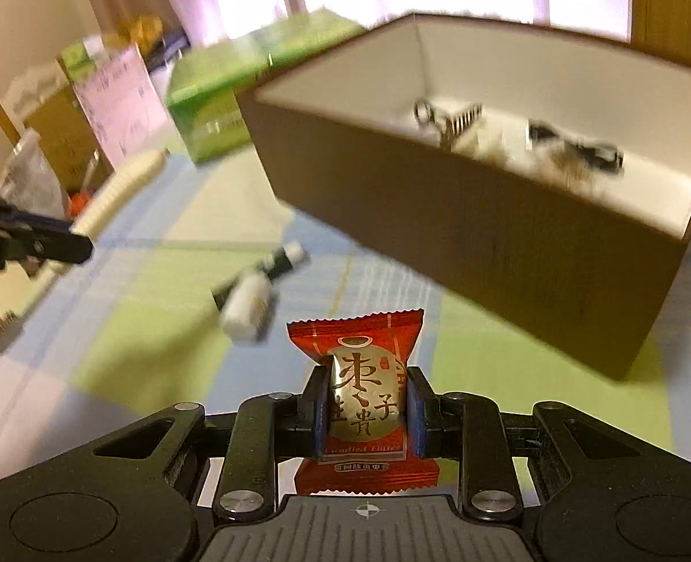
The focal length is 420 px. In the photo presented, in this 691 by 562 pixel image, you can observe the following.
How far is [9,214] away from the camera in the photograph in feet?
0.69

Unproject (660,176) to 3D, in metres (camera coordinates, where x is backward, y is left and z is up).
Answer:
(-0.315, -0.293, 0.097)

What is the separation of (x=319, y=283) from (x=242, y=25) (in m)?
1.51

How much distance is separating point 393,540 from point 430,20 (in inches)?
19.63

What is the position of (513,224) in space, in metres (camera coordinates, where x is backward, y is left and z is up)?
(-0.203, -0.084, 0.028)

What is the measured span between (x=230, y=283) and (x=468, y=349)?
0.19 meters

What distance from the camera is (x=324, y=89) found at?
1.289ft

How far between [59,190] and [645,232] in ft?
4.50

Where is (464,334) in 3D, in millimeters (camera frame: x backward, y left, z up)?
(-271, -77, -35)

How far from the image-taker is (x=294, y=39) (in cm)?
49.5

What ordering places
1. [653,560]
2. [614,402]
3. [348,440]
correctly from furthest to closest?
[614,402] → [348,440] → [653,560]

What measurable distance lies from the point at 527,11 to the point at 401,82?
1.16 meters

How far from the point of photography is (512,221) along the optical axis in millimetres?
202

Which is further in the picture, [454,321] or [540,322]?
[454,321]

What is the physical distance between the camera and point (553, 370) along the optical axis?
236mm

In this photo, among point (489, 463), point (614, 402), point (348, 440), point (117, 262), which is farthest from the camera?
point (117, 262)

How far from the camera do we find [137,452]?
0.07 meters

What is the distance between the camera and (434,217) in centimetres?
25.0

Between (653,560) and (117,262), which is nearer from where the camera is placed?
(653,560)

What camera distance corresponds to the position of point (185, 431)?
0.08 metres

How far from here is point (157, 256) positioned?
1.351 feet

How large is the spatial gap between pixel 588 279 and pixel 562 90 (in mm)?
274

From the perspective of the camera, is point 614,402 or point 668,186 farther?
point 668,186
